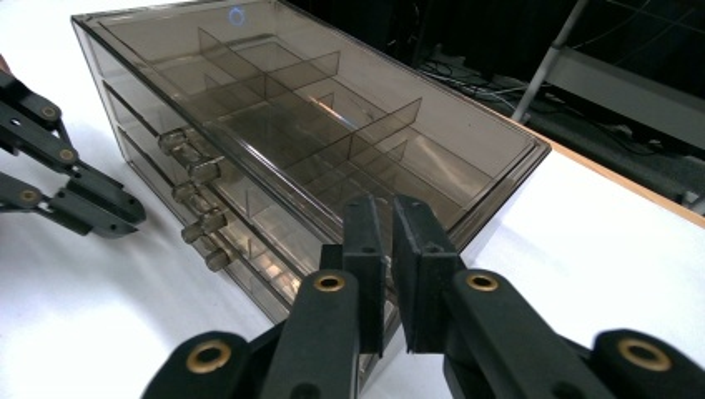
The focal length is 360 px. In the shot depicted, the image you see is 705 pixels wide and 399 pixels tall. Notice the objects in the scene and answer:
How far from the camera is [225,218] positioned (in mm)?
179

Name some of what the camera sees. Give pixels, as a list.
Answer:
- box (316, 125)

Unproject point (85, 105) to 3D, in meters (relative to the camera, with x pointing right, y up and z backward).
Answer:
(-0.227, 0.080, -0.306)

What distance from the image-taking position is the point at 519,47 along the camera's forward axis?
1824 millimetres

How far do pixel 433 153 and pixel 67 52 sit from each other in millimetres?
376

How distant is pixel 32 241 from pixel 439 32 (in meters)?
2.054

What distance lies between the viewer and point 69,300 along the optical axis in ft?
0.636

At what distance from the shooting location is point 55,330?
183 millimetres

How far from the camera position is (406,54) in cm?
169.0

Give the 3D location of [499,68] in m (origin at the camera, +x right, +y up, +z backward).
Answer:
(0.791, 0.698, -1.928)

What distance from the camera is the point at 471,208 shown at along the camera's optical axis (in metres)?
0.145

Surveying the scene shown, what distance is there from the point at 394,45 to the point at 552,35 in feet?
2.589

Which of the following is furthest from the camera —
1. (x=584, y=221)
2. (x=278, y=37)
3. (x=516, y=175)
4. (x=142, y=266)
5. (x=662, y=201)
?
(x=662, y=201)

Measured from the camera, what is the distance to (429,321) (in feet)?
0.248

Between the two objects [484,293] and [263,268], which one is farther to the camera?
[263,268]

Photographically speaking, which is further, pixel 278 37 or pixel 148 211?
pixel 278 37

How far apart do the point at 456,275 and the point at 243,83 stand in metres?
0.202

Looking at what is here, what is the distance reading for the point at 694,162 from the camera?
5.670 feet
